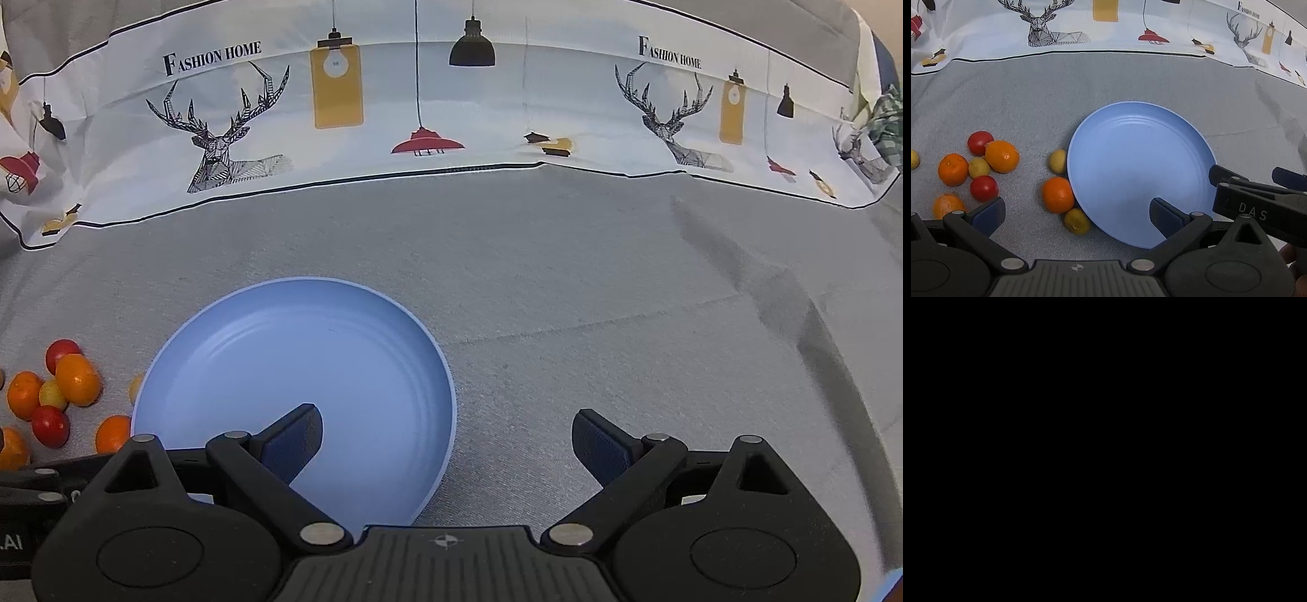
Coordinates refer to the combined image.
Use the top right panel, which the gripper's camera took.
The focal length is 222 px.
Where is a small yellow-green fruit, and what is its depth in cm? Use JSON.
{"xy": [1076, 221], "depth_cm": 21.4}
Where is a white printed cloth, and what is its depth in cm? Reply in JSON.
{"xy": [1085, 6], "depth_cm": 43.7}
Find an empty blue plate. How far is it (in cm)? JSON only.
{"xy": [1132, 155], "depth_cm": 28.1}
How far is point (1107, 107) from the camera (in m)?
0.294
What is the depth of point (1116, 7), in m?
0.447
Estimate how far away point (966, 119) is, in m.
0.289
